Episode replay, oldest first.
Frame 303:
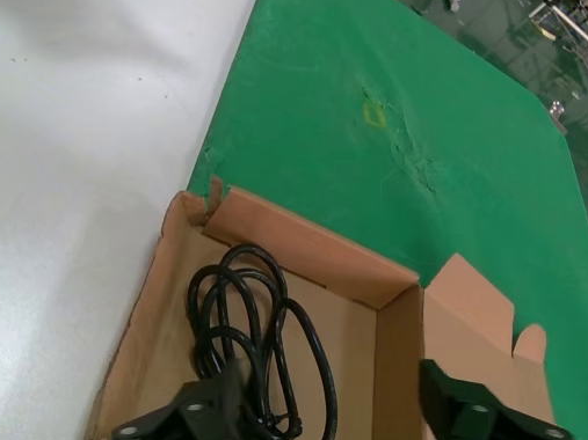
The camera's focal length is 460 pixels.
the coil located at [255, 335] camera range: 31.0 cm.
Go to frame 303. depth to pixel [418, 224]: 47.9 cm.
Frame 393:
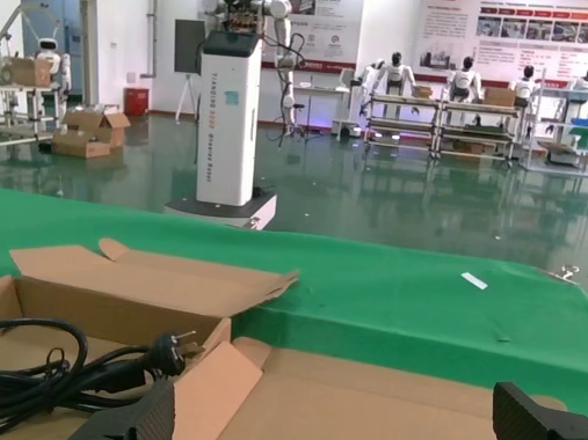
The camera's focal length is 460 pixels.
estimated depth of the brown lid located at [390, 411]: 40.2 cm.
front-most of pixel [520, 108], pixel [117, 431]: Pixel [117, 431].
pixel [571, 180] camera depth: 506.5 cm.
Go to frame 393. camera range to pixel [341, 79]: 607.2 cm.
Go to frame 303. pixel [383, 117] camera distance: 53.4 cm.
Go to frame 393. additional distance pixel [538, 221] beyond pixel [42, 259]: 301.2 cm.
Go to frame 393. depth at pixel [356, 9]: 596.7 cm.
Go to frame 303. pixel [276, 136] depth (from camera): 43.3 cm.
